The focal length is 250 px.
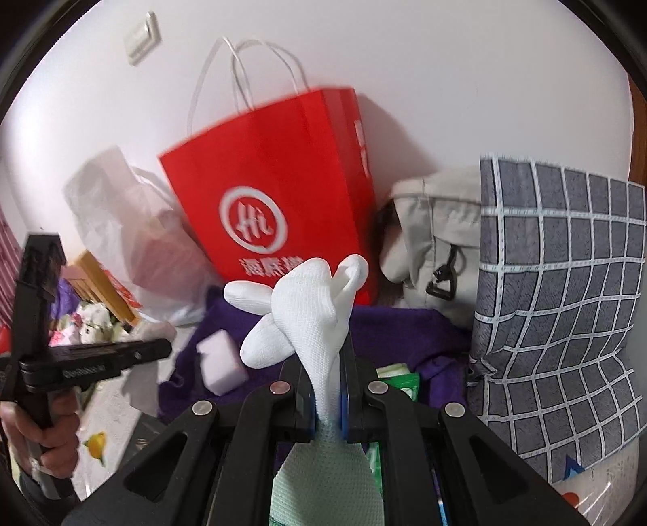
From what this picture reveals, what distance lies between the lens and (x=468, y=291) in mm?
231

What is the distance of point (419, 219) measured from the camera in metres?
0.230

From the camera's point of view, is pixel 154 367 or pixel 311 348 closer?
pixel 311 348

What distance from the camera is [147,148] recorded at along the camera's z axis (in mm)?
344

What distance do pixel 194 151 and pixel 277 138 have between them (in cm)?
10.6

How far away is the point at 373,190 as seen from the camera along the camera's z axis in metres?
0.305

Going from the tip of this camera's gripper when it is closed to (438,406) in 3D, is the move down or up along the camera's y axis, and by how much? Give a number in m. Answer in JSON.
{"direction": "down", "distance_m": 0.083}

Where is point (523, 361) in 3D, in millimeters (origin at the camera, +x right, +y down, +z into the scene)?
(195, 86, 181)

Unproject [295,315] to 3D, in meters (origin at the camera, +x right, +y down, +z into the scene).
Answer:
(-0.015, 0.018, 0.110)

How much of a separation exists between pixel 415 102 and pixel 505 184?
6.71 inches

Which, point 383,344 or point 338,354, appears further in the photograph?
point 383,344

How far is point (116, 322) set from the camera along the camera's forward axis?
0.824 meters

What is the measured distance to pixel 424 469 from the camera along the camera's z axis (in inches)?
1.68

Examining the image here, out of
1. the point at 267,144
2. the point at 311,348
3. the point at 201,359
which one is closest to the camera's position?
the point at 311,348

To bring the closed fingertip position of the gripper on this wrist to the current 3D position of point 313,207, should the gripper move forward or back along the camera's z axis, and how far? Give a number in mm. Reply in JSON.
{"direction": "forward", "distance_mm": 108}

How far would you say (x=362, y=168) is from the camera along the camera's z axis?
0.259 m

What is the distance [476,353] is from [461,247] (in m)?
0.102

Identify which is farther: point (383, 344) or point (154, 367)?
point (383, 344)

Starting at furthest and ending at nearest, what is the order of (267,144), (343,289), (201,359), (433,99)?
(201,359)
(433,99)
(267,144)
(343,289)

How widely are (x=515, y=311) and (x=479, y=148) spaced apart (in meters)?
0.213

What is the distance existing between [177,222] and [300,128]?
31.8cm

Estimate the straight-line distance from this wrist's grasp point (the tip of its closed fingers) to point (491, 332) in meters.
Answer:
0.144

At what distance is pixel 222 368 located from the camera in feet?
0.880

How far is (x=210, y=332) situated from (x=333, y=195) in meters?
0.265

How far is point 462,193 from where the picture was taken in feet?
0.631

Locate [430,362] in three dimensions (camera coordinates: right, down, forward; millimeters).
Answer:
(101, 87, 223)

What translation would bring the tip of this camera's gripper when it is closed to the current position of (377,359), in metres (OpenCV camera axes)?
(0.054, 0.059, 0.141)
